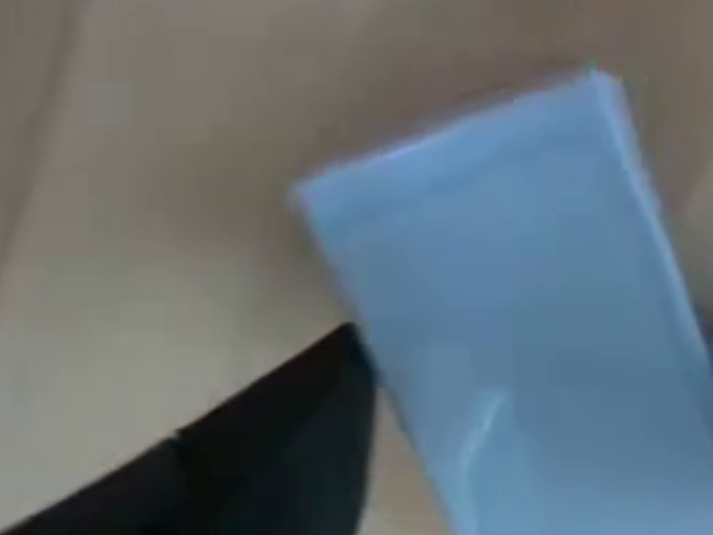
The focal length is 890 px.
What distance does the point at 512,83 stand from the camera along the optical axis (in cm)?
9.7

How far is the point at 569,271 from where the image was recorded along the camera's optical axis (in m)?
0.086

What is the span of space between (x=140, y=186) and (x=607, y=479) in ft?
0.207

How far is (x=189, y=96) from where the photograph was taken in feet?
0.341

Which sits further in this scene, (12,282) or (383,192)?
(12,282)

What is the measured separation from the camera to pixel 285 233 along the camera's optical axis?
110 mm

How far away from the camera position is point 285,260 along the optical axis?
0.111m

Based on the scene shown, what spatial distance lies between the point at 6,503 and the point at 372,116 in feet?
0.255

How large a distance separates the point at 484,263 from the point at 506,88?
22mm

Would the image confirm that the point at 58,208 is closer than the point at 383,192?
No

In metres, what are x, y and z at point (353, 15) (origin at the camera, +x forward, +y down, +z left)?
(0.097, -0.027, 0.000)

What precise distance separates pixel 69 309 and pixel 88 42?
35mm

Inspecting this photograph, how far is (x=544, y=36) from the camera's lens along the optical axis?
94 mm

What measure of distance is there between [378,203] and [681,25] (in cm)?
3.9

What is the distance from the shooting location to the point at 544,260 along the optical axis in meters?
0.086

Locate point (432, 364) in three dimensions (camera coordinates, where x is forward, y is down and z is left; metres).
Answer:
(0.093, 0.010, -0.008)

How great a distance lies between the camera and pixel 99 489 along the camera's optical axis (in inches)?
2.76

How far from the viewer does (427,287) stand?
3.52 inches

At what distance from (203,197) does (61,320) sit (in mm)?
26

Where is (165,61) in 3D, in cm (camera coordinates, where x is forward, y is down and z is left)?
(10.3, -2.3, 2.1)

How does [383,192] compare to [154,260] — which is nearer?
[383,192]
